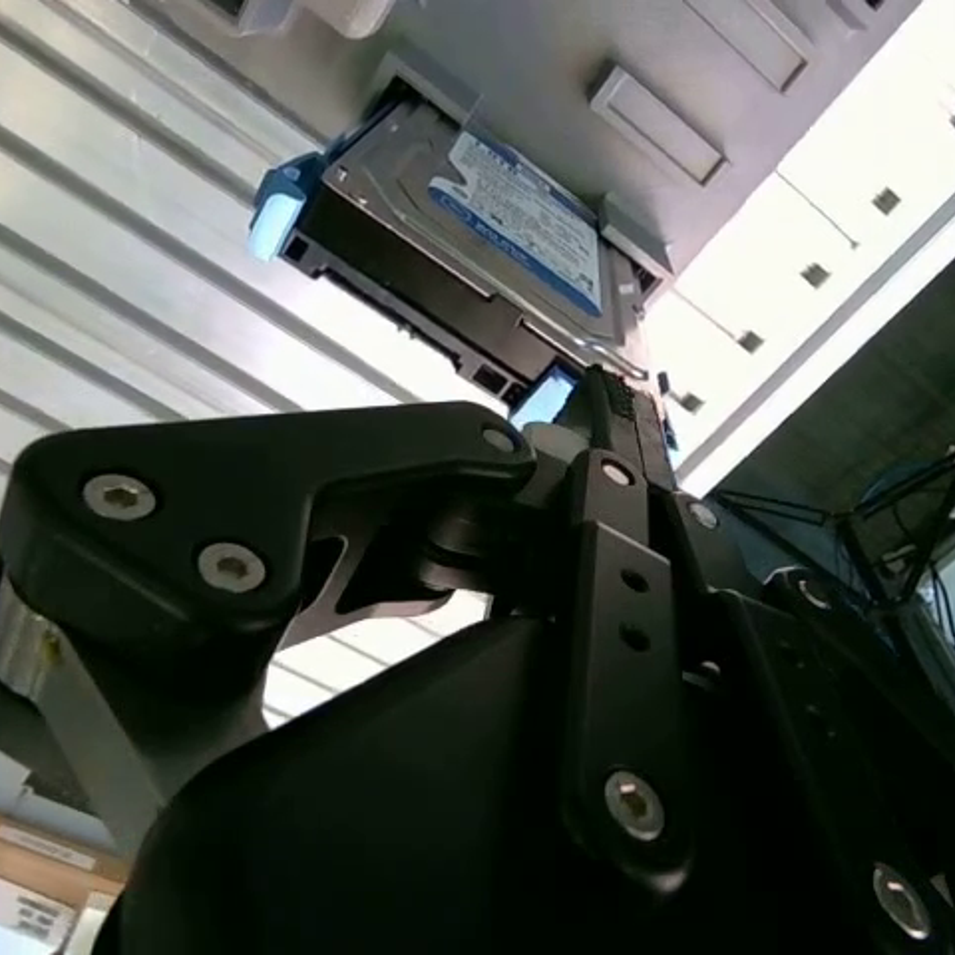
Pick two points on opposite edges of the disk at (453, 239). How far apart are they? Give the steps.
Real size ≈ 9.3 cm
Opposite edges: (333, 160), (647, 367)
Apparent size = √((647 − 333)² + (367 − 160)²) = 376 px
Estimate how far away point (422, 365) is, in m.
0.365
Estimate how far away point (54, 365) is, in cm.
36.5
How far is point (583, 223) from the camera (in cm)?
28.7
